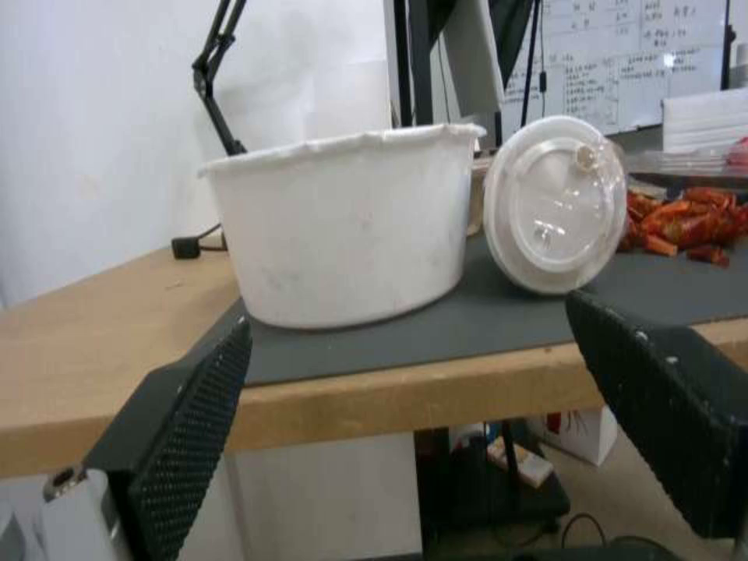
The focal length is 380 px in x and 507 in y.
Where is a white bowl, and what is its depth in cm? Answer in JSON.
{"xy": [347, 227], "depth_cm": 22.8}
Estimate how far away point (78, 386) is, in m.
0.237
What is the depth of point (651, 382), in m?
0.084
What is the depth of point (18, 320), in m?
0.388
